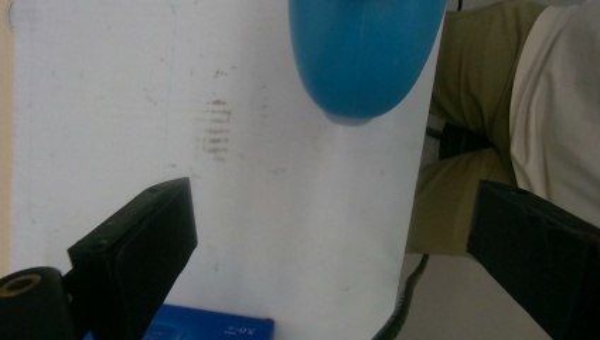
(1) Given the bottle at column 364, row 57 and the spot at pixel column 51, row 149, return the one closer to the camera.
Solution: bottle at column 364, row 57
(2) Next, the distance between the spot at pixel column 372, row 128 and the bottle at column 364, row 57. (Unit: centimetres) Leave out the unit.
Solution: 25.3
(3) Which is farther from the spot the photo was taken from, the spot at pixel column 338, row 262 or the spot at pixel column 412, row 77?
Solution: spot at pixel column 338, row 262
(4) The spot at pixel column 79, row 13 is how far from the camera, in centimetres? Leave out the unit.
Solution: 36.2
(5) Distance of the spot at pixel column 33, row 109 from camera < 60 cm?
Solution: yep
(6) Let me know the depth of the spot at pixel column 372, row 128. (Unit: centimetres) Leave out the unit.
Solution: 34.8
(7) Judge whether the spot at pixel column 184, row 89 lies more than 65 cm away from the camera.
Solution: nope
